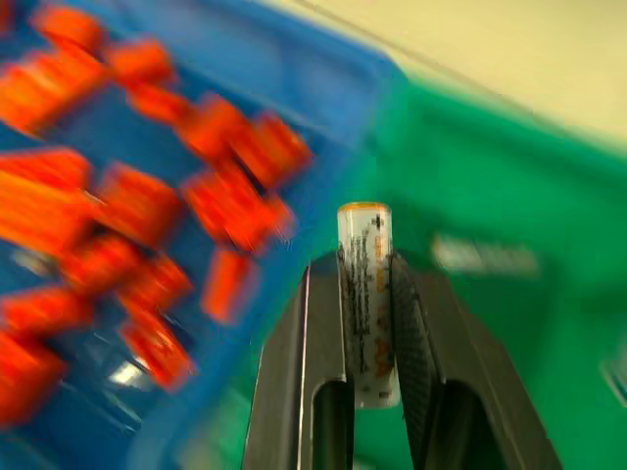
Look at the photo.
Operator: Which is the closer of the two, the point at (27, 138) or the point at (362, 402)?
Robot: The point at (362, 402).
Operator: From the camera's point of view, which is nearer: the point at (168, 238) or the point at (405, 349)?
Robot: The point at (405, 349).
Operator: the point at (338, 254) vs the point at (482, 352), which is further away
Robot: The point at (338, 254).
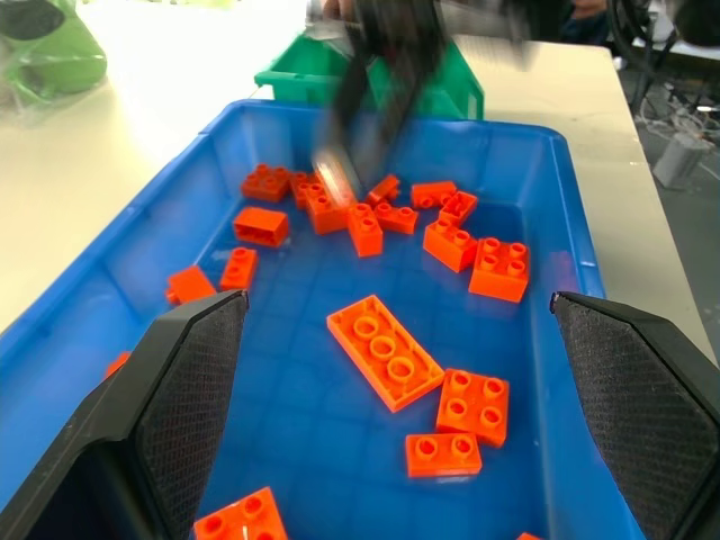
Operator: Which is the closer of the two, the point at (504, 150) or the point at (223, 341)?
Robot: The point at (223, 341).
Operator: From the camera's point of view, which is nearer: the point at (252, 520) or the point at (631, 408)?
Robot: The point at (631, 408).
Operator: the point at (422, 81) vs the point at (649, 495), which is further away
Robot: The point at (422, 81).
